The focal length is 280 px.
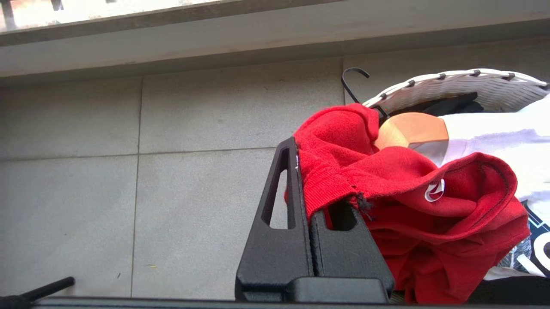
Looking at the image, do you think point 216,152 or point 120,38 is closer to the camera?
point 120,38

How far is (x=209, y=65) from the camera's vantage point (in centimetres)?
78.5

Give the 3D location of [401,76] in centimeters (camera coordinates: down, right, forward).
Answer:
(-21.0, 32.3, 70.9)

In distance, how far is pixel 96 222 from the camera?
0.825 metres

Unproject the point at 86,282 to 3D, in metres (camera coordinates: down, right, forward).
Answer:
(0.363, -0.553, 0.810)

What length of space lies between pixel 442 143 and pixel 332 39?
0.420 metres

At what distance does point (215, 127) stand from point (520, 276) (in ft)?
2.257

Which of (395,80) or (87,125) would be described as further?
(87,125)

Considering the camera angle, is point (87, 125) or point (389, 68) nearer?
point (389, 68)

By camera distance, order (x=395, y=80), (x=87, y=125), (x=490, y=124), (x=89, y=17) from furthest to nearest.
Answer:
(x=87, y=125), (x=395, y=80), (x=89, y=17), (x=490, y=124)

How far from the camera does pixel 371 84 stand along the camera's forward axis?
28.26 inches

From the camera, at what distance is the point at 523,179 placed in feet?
1.069

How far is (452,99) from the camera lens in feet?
1.341

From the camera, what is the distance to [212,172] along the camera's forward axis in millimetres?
772

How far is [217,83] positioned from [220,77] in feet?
0.066

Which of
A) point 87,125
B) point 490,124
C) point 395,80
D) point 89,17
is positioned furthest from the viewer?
point 87,125

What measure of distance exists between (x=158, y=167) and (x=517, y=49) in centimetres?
97.6

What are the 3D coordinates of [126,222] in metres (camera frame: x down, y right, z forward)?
(0.185, -0.431, 0.806)

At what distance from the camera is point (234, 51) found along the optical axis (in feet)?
2.352

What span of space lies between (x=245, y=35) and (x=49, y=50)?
1.652 ft

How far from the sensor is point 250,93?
777 mm

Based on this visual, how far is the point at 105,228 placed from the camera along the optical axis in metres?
0.817

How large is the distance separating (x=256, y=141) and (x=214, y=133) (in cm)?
12.7
